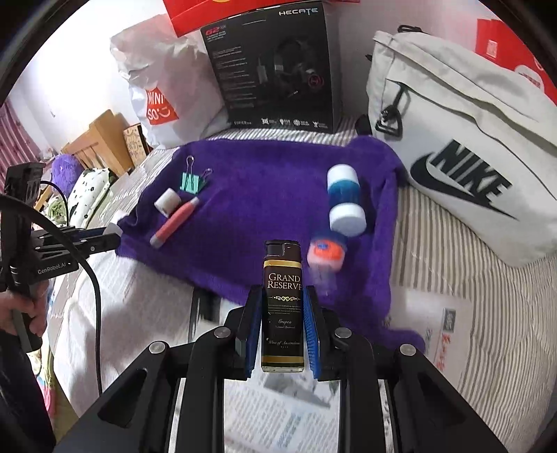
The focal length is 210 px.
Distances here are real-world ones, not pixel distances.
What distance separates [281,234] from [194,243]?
10.6cm

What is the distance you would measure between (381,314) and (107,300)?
33.5 centimetres

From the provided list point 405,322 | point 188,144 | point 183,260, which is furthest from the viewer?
point 188,144

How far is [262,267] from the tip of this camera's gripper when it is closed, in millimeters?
84

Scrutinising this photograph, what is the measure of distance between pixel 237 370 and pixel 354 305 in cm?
12.0

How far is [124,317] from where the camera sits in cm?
20.3

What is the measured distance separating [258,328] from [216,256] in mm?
149

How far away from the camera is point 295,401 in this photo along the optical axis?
0.139 m

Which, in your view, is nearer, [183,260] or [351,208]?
[351,208]

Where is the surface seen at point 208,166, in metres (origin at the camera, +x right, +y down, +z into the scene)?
(-0.123, -0.115, 0.322)

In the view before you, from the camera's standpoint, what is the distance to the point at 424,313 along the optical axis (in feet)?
0.509

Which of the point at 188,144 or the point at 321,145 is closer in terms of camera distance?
the point at 321,145

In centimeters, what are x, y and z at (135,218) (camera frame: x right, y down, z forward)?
(-21.6, -2.7, 25.8)

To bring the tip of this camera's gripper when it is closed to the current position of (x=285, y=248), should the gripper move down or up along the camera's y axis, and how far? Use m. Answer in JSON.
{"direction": "up", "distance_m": 0.029}

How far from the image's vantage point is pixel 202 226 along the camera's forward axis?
0.255m

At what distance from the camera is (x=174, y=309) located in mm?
204

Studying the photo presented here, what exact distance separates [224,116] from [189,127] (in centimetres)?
7.5

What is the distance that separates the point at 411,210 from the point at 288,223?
5.92 inches

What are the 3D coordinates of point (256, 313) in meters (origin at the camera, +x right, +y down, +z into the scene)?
(-0.012, 0.034, 0.090)

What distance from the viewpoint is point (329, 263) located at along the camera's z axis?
183 mm

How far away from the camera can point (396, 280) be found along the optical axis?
0.598ft

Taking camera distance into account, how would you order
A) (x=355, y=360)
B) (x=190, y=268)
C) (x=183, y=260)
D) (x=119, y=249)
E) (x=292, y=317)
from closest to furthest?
(x=355, y=360), (x=292, y=317), (x=190, y=268), (x=183, y=260), (x=119, y=249)

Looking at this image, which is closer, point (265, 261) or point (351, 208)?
point (265, 261)

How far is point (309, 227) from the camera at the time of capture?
227 millimetres

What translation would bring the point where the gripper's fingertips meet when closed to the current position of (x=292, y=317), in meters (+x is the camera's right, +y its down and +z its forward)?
(0.004, 0.006, -0.021)

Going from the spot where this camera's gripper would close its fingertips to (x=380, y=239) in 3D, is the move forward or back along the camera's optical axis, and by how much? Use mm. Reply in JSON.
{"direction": "forward", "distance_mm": 49}

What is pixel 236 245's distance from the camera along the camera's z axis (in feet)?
0.756
